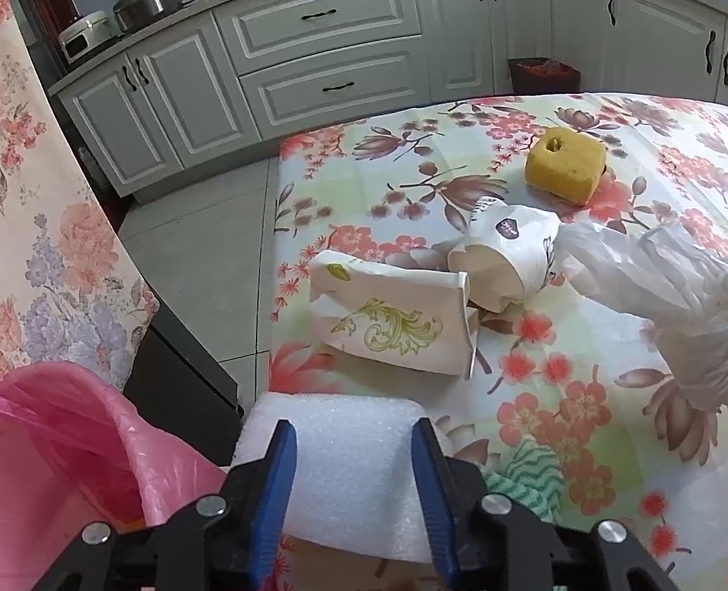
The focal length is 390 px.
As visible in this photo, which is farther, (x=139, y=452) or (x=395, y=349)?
(x=395, y=349)

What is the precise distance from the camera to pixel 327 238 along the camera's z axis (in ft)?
0.937

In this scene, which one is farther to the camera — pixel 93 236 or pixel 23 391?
pixel 93 236

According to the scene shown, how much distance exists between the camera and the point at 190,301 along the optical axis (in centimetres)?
118.8

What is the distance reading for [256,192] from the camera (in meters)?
1.508

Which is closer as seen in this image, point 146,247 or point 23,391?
point 23,391

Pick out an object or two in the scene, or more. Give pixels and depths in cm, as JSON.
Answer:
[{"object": "white foam block", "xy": [340, 458], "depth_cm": 12.1}, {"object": "pink-lined bin", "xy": [31, 463], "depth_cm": 18.5}]

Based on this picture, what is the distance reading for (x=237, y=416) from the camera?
836 mm

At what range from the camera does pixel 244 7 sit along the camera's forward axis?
44.46 inches

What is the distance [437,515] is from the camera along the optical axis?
0.078 meters

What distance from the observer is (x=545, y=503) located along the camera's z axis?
12.6cm

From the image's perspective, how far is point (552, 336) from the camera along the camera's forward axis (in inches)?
7.94

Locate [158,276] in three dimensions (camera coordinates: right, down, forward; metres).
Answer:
(-0.756, -0.084, 1.318)

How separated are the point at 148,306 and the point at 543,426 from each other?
566 millimetres

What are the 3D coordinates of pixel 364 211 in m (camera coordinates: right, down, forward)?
(0.001, -0.065, 0.298)

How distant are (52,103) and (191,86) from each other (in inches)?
29.52

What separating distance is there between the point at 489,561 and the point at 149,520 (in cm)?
10.6

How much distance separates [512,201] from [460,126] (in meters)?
0.130
